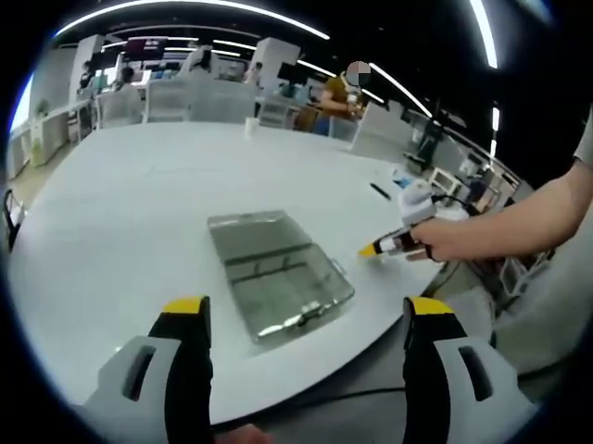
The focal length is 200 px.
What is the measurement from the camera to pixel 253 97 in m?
1.154

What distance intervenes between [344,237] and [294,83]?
4131mm

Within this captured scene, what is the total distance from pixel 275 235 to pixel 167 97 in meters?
1.817

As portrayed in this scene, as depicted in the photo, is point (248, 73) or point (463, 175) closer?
point (248, 73)

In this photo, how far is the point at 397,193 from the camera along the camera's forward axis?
2.852 ft

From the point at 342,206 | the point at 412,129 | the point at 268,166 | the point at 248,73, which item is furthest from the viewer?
the point at 248,73

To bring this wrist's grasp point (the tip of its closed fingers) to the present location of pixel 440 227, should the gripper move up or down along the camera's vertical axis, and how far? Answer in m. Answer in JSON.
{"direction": "up", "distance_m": 0.030}

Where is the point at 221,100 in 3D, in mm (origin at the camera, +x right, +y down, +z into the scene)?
(-539, -746, 1038)

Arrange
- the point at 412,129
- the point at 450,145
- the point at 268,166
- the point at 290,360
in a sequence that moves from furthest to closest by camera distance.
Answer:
the point at 450,145 → the point at 412,129 → the point at 268,166 → the point at 290,360

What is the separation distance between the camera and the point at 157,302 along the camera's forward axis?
19.8 centimetres

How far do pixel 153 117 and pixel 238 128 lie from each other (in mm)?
1197

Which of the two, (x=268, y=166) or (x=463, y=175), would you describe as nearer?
(x=268, y=166)

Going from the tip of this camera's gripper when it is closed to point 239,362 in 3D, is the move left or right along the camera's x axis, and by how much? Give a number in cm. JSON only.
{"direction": "left", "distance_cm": 7.9}

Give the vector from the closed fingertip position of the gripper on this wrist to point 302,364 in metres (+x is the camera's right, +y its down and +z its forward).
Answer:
(-0.001, 0.147, 0.080)

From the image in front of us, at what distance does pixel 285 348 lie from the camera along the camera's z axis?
0.719 feet

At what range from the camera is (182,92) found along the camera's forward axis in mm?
1230

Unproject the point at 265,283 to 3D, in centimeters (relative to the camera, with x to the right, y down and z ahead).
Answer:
(-6.3, 10.9, 29.7)

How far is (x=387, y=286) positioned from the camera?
369 mm

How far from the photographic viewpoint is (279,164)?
0.696 m

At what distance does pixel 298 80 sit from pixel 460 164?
4.722m

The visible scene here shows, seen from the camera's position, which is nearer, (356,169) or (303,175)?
(303,175)

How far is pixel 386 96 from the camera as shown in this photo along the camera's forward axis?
4.505 metres

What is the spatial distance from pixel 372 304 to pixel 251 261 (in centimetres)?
22.8

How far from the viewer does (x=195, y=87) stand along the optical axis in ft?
2.880

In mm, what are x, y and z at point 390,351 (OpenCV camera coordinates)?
(143, 227, 248)

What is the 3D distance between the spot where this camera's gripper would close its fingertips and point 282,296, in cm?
18.3

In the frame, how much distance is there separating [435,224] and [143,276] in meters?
0.493
